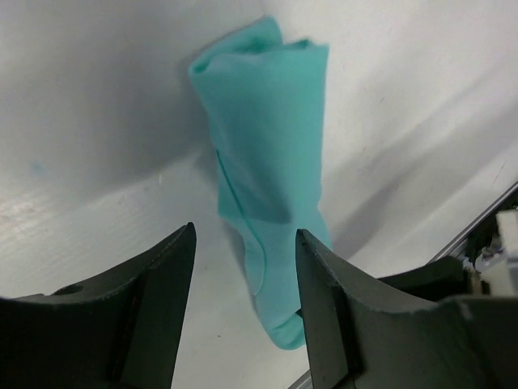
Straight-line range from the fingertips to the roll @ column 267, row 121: 5.6 centimetres.
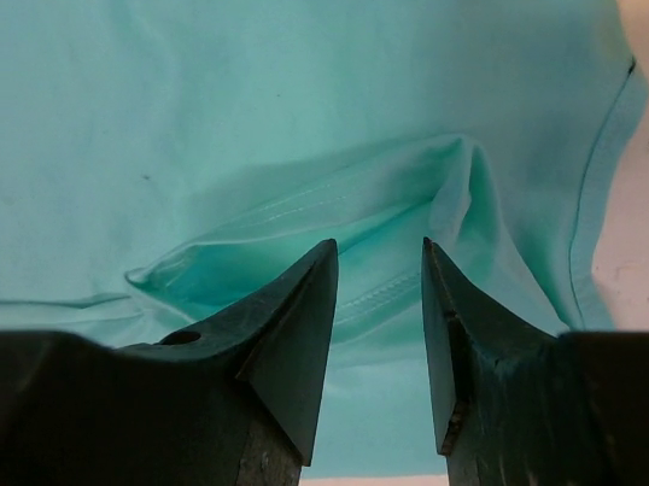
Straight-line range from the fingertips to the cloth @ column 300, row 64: 9.7 centimetres.
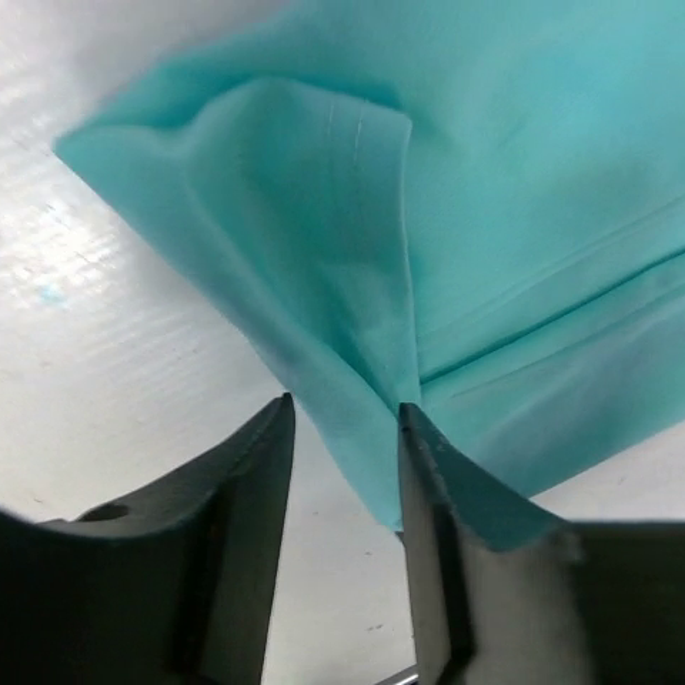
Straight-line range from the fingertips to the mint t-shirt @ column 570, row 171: 9.9 centimetres.
